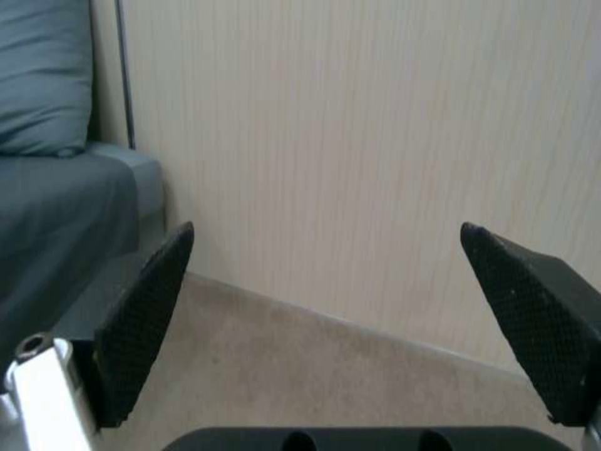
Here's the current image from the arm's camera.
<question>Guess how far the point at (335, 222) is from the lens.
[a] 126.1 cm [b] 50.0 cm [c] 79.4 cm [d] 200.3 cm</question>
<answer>[c] 79.4 cm</answer>
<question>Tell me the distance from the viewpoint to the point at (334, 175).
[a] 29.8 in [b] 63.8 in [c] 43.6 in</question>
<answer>[a] 29.8 in</answer>
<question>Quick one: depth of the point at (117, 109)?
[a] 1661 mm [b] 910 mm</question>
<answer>[b] 910 mm</answer>
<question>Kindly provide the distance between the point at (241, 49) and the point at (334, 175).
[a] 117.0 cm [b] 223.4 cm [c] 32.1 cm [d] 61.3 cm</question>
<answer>[c] 32.1 cm</answer>
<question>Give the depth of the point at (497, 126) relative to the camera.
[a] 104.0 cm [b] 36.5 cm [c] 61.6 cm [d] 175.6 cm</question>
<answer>[c] 61.6 cm</answer>
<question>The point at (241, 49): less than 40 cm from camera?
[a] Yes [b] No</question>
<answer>[b] No</answer>
